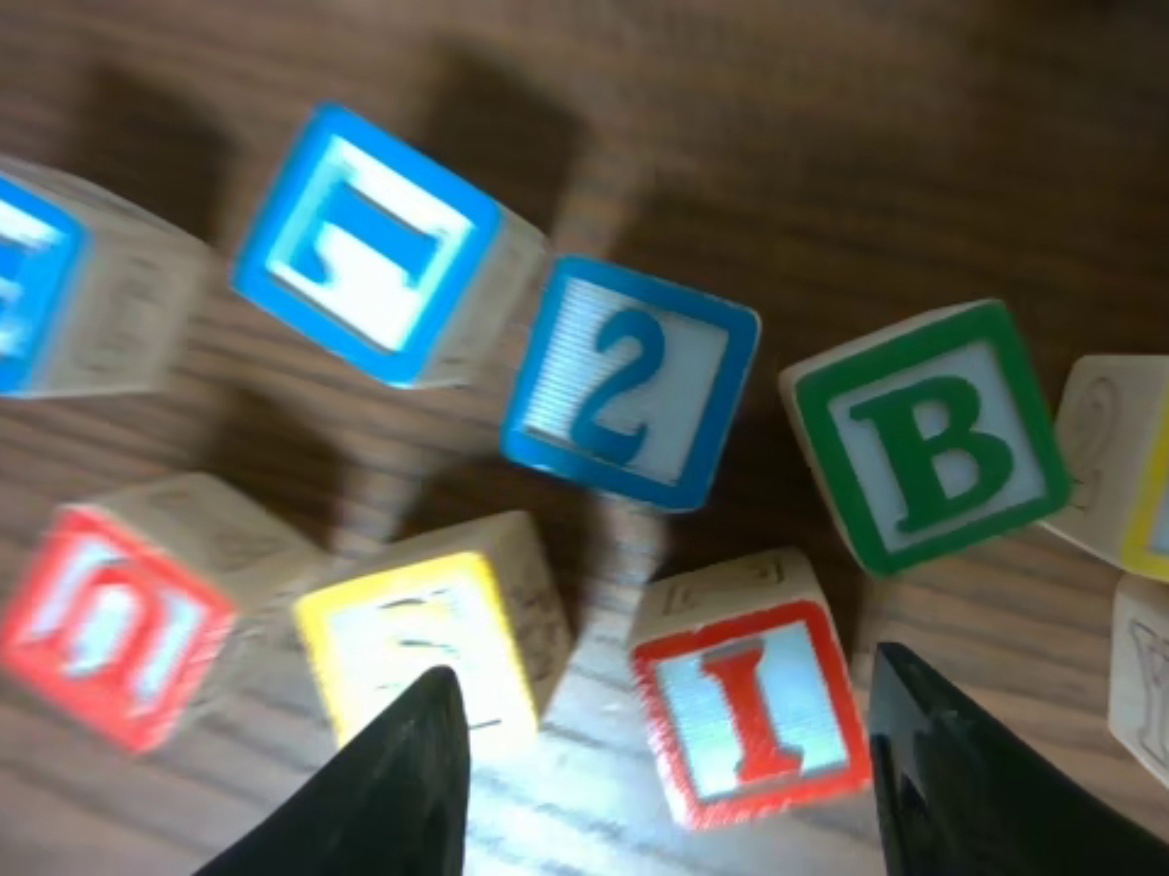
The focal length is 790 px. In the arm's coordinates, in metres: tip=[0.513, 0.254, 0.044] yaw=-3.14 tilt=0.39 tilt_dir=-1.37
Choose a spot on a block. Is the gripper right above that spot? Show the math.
Block: at (734, 643)
Spot straight below the gripper: (657, 671)
Error right in the picture ~ 0.011 m
Error up in the picture ~ 0.005 m
Picture right, in the arm's axes = (cos(yaw), sin(yaw)) = (cos(-3.14), sin(-3.14)) = (-1.000, -0.002)
Picture up, in the arm's axes = (-sin(yaw), cos(yaw)) = (0.002, -1.000)
Move = error right * picture right + error up * picture up = 0.011 * (-1.000, -0.002) + 0.005 * (0.002, -1.000) = (-0.011, -0.005) m
New position = tip + move = (0.513, 0.254) + (-0.011, -0.005) = (0.502, 0.249) m
Length of the move = sqrt((-0.011)**2 + (-0.005)**2) = 0.012 m
Lined up (within 0.02 m)? 0.012 < 0.02, so yes
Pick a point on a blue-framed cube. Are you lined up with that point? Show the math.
Blue-framed cube: at (641, 349)
Spot straight below the gripper: (657, 671)
Error right in the picture ~ -0.002 m
Error up in the picture ~ 0.046 m
Picture right, in the arm's axes = (cos(yaw), sin(yaw)) = (cos(-3.14), sin(-3.14)) = (-1.000, -0.002)
Picture up, in the arm's axes = (-sin(yaw), cos(yaw)) = (0.002, -1.000)
Move = error right * picture right + error up * picture up = -0.002 * (-1.000, -0.002) + 0.046 * (0.002, -1.000) = (0.002, -0.046) m
New position = tip + move = (0.513, 0.254) + (0.002, -0.046) = (0.515, 0.208) m
Length of the move = sqrt(0.002**2 + (-0.046)**2) = 0.046 m
Lined up (within 0.02 m)? 0.046 >= 0.02, so no
